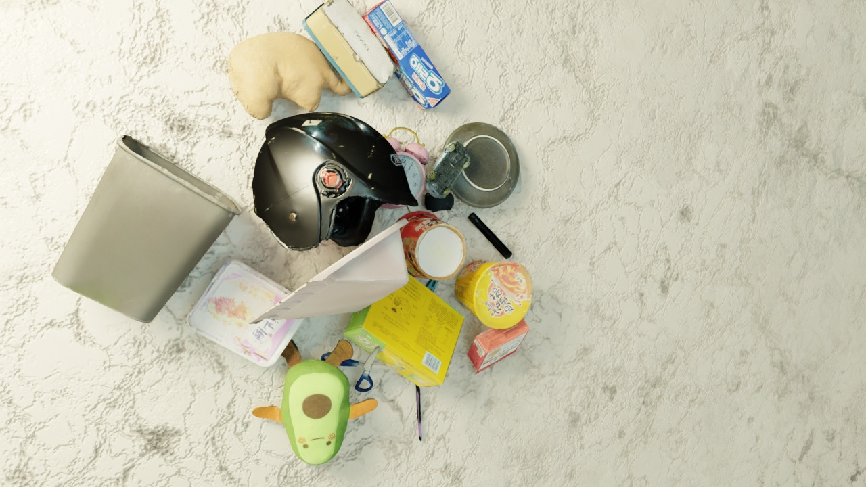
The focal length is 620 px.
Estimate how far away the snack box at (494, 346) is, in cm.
131.2
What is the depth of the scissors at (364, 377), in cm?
117.0
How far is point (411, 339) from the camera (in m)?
1.155
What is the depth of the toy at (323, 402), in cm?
113.8
